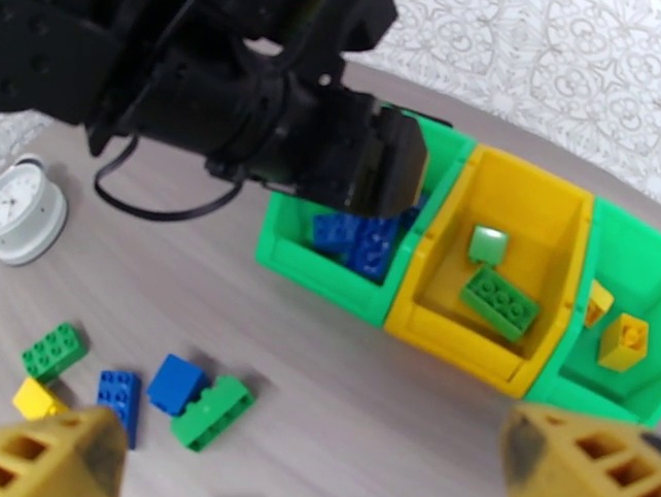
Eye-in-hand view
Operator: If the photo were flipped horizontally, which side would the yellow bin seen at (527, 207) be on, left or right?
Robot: left
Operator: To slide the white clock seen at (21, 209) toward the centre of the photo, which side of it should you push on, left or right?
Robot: left
